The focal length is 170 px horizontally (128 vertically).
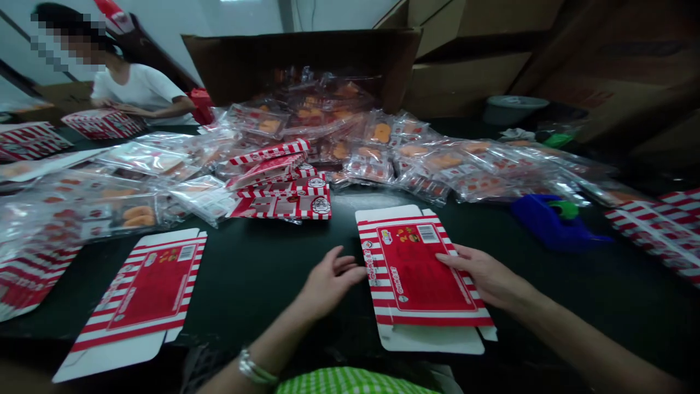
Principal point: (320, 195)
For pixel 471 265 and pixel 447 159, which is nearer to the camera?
pixel 471 265

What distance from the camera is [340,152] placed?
576mm

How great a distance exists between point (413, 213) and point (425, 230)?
48 millimetres

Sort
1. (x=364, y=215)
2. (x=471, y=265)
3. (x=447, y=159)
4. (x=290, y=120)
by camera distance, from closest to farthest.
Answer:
(x=471, y=265) < (x=364, y=215) < (x=447, y=159) < (x=290, y=120)

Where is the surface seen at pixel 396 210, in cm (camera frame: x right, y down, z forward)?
(15.5, 4.0, 35.3)

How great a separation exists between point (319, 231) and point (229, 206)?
0.25 m

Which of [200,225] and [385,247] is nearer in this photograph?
[385,247]

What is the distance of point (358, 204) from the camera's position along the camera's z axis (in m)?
0.46

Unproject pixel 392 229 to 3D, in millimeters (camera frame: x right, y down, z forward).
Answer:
(134, 84, 321)

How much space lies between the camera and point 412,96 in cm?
101.3

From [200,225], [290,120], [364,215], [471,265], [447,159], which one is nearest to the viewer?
[471,265]

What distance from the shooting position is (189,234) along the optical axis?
0.41 m

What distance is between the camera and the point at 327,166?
0.61 meters

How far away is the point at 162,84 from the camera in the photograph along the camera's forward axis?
919 mm

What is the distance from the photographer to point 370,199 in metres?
0.48

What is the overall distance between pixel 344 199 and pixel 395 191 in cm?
17.6

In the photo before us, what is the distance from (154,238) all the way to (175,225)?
0.05 metres

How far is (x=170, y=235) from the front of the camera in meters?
0.41

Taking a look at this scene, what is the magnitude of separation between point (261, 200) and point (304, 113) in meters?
0.43

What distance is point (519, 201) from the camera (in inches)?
16.07

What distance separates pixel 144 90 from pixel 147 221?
1126mm

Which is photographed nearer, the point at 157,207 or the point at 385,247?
the point at 385,247

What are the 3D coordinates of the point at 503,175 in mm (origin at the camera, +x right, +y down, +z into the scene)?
(479, -72, 451)
